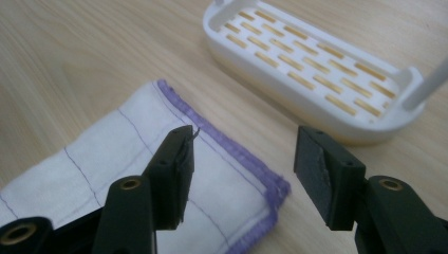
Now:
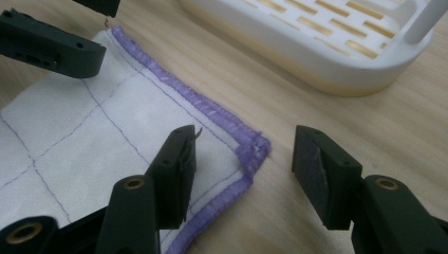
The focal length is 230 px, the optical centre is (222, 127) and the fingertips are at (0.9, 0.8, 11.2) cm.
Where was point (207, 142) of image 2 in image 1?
[239, 184]
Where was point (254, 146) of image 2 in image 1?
[277, 188]
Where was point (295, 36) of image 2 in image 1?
[308, 96]
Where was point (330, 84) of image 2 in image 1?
[340, 137]
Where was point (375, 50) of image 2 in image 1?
[379, 108]
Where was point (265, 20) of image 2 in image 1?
[283, 80]
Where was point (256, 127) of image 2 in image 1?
[278, 171]
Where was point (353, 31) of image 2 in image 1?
[360, 90]
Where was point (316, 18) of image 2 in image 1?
[329, 77]
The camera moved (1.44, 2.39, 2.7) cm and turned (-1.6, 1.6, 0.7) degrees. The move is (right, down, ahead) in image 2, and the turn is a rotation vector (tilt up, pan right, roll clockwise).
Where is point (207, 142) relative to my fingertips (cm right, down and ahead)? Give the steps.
Same point in image 1: (239, 184)
Lens distortion: small
Corrected for the turn = (239, 184) rotated by (1.6, -1.6, -0.7) degrees = (233, 177)
Disparity in y = 177 - 142 = 35 px
Pixels from centre = 177 - 127 = 50 px
Depth = (focal length · move down - pixels from centre · move ahead) / disparity = (230 · 2.39 - 50 · 2.7) / 35 = (549.7 - 135) / 35 = 414.7 / 35 = 11.8 cm
Right of the camera = (x - centre x) · depth / focal length = (207 - 222) · 11.8 / 230 = -0.8 cm
Down from the camera = (y - centre y) · depth / focal length = (142 - 127) · 11.8 / 230 = 0.8 cm
Offset = (right, down, depth) - fingertips = (-0.8, 0.8, 11.8) - (0.9, 0.8, 11.2) = (-1.7, 0.0, 0.6) cm
Is that point where the fingertips would close? maybe
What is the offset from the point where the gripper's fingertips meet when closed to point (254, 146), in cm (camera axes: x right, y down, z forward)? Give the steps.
Same point in image 1: (277, 188)
Lens distortion: small
Corrected for the turn = (277, 188) rotated by (1.6, -1.6, -0.7) degrees = (271, 180)
Disparity in y = 180 - 146 = 34 px
Pixels from centre = 180 - 127 = 53 px
Depth = (focal length · move down - pixels from centre · move ahead) / disparity = (230 · 2.39 - 53 · 2.7) / 34 = (549.7 - 143.1) / 34 = 406.6 / 34 = 12.0 cm
Right of the camera = (x - centre x) · depth / focal length = (254 - 222) · 12.0 / 230 = 1.7 cm
Down from the camera = (y - centre y) · depth / focal length = (146 - 127) · 12.0 / 230 = 1.0 cm
Offset = (right, down, depth) - fingertips = (1.7, 1.0, 12.0) - (0.9, 0.8, 11.2) = (0.8, 0.2, 0.8) cm
Is that point where the fingertips would close? maybe
